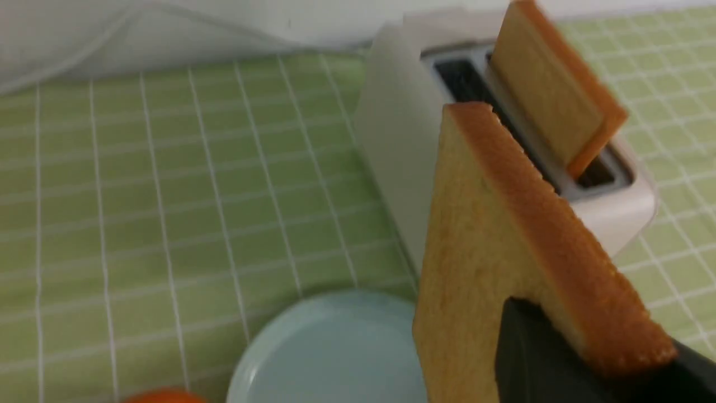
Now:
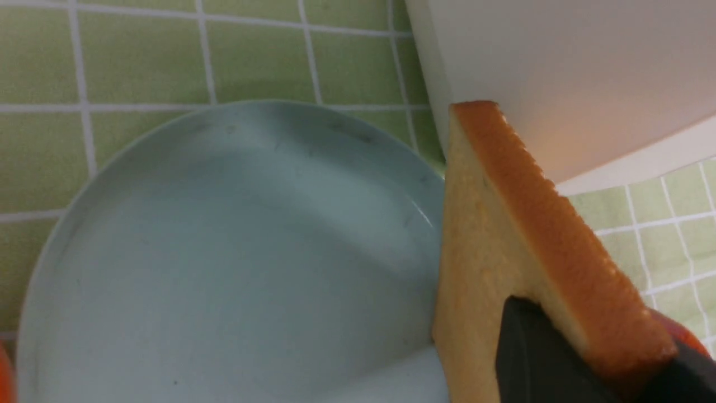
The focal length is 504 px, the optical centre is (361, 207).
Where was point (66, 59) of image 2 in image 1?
[223, 308]
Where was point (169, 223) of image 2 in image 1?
[277, 379]
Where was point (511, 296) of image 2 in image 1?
on the gripper
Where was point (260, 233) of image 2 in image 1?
[323, 376]
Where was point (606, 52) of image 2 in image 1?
hidden
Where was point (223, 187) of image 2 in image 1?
[301, 355]
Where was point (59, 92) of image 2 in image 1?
[222, 324]
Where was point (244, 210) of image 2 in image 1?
[313, 366]
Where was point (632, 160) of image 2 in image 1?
hidden
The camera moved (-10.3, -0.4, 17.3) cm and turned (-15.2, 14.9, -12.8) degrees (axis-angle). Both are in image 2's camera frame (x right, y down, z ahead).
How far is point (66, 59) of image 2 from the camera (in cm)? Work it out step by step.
In image 1: (223, 308)
Lens distortion: small
Corrected for the turn = (223, 308) rotated by (15.2, -14.9, 12.8) degrees = (64, 125)
Disparity in y = 125 - 59 = 66 px
Pixels from centre = 125 - 207 = -82 px
Depth = (focal length × move down - pixels from centre × move ahead) / disparity = (504 × (-0.4) - (-82) × 17.3) / 66 = (-201.6 - (-1418.6)) / 66 = 1217 / 66 = 18.4 cm
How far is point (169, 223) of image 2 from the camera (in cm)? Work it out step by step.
In image 1: (277, 379)
Lens distortion: small
Corrected for the turn = (277, 379) rotated by (15.2, -14.9, 12.8) degrees = (118, 210)
Disparity in x = 118 - 169 = -51 px
Pixels from centre = 118 - 361 = -243 px
Depth = (focal length × move right - pixels from centre × move ahead) / disparity = (504 × (-10.3) - (-243) × 17.3) / (-51) = (-5191.2 - (-4203.9)) / (-51) = -987.3 / (-51) = 19.4 cm
